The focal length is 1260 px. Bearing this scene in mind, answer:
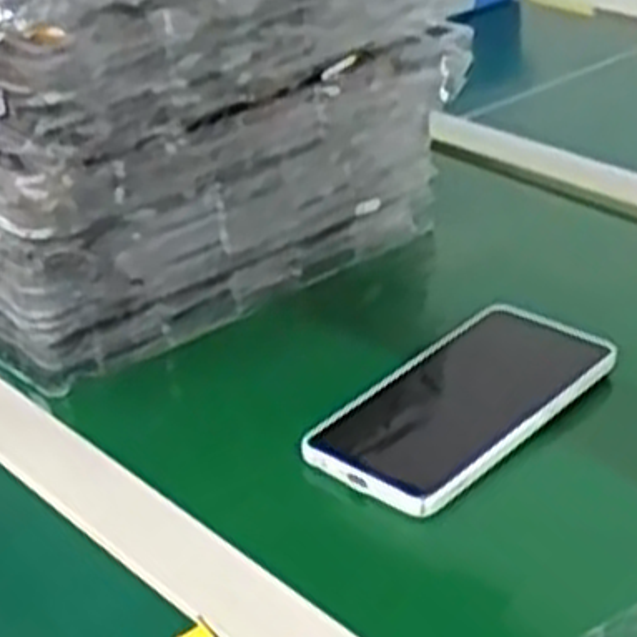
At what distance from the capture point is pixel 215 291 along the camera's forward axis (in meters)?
0.74

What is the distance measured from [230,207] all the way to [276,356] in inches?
4.27

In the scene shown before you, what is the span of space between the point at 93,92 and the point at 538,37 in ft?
2.57

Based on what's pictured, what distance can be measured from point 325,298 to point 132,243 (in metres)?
0.16

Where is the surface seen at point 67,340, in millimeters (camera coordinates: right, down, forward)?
(-138, 12, 683)

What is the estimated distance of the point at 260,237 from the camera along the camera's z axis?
0.75 metres

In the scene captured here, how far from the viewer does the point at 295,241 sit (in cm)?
76.8

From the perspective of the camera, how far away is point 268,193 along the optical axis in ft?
2.43

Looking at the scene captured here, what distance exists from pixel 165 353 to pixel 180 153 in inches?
4.64

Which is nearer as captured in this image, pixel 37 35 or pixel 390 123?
pixel 37 35

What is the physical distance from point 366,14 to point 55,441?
0.32 m

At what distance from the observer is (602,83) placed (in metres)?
1.06

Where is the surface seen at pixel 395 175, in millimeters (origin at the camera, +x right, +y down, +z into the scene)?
(48, -89, 809)

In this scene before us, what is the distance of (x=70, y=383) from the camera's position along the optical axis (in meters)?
0.69

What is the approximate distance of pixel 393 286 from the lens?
83.0 centimetres

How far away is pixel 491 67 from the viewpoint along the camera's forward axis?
51.82 inches

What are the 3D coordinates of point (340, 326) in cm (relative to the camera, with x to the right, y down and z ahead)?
(1.4, 0.6, 80.8)

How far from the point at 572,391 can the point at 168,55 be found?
0.890ft

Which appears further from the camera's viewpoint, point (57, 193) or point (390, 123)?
point (390, 123)

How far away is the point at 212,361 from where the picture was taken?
752 millimetres

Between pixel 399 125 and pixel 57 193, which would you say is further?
pixel 399 125
